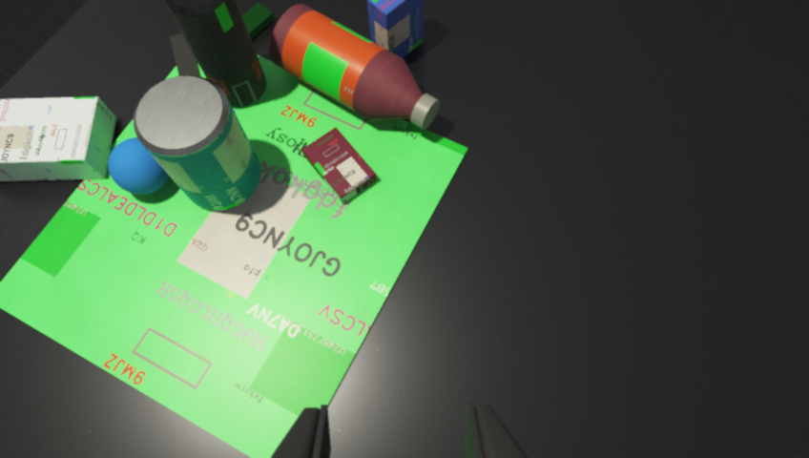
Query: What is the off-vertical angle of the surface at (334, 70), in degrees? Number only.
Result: 46
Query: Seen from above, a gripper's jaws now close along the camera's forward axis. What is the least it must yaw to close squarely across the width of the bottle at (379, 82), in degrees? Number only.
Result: 34
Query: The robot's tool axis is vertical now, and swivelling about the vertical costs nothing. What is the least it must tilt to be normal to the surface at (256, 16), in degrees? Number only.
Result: 0
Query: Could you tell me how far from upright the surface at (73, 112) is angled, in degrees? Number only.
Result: 90
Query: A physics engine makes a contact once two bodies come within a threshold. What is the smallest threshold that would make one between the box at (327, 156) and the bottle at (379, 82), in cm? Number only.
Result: 2.2
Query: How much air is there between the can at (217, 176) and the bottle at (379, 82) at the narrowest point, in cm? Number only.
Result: 8.0
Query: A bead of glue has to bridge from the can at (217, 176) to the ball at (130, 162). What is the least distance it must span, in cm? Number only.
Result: 0.5
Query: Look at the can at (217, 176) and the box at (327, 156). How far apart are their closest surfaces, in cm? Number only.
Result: 4.1
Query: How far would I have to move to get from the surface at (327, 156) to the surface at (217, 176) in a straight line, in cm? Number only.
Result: 10.5
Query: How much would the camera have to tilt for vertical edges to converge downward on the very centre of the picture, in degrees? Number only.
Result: 22
